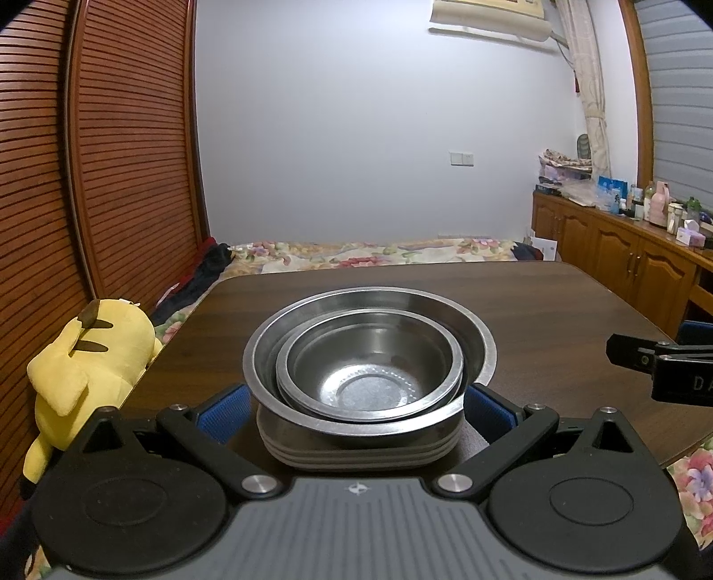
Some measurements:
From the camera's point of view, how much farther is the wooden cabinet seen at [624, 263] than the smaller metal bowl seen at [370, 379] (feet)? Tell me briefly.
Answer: by 3.3 feet
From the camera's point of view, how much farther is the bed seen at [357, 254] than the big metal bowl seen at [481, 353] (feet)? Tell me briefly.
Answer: by 4.3 feet
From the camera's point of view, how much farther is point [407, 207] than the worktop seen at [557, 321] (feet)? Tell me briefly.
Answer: by 6.1 feet
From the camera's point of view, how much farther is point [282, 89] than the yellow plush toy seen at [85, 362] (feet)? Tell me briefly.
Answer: by 4.5 feet
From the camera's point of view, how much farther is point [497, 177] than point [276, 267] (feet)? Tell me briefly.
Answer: by 2.6 feet
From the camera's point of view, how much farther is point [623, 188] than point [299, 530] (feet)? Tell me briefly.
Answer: by 4.7 feet
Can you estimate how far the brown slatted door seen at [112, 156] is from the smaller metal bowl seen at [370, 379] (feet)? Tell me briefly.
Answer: Around 3.2 feet, point to point.
